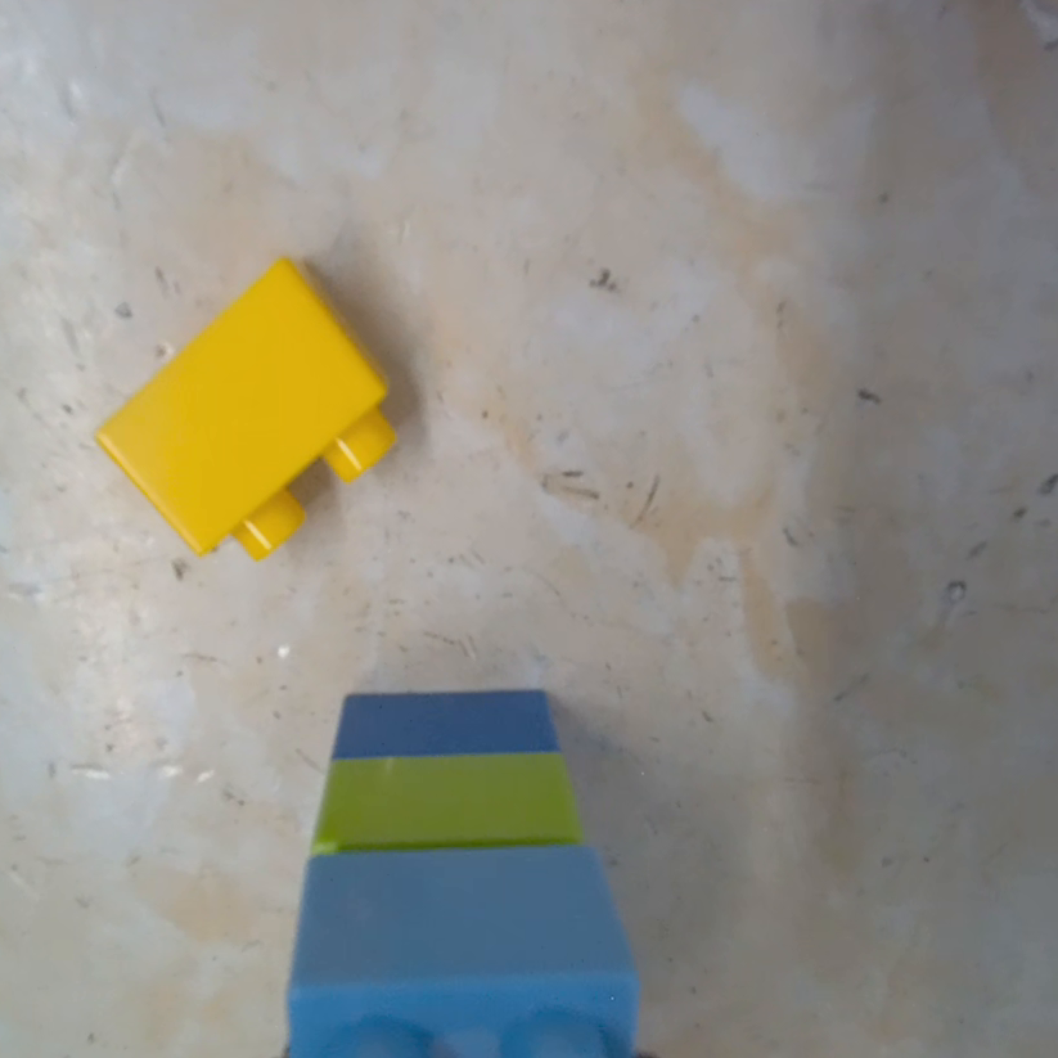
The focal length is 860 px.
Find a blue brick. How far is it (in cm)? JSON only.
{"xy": [386, 723], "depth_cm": 12.3}
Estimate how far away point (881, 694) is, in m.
0.134
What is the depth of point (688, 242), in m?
0.114
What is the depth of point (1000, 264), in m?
0.116
